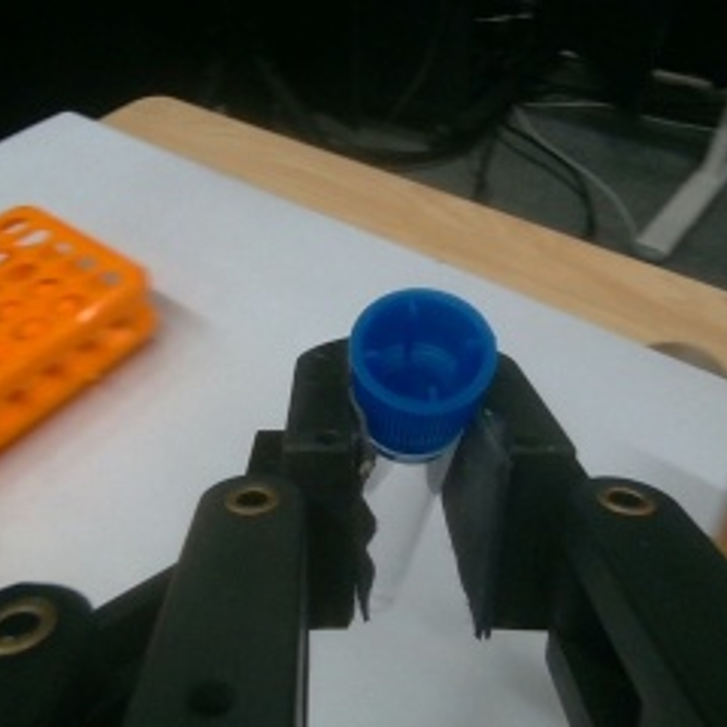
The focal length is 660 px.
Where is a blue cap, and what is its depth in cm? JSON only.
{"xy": [422, 340], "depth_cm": 8.5}
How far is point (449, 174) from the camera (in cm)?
166.6
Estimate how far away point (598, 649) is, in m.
0.067
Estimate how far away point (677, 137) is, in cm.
172.1
